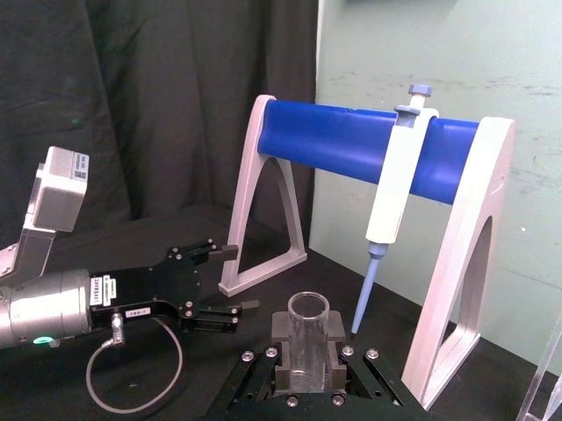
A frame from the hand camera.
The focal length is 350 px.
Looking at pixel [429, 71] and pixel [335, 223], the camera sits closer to pixel [429, 71].
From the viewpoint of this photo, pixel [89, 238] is 668 millimetres away.
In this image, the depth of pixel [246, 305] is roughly 340 millimetres.
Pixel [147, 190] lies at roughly 758 millimetres from the camera.
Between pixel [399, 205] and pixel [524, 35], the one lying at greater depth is pixel [524, 35].
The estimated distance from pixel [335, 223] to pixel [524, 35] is 592 millimetres.
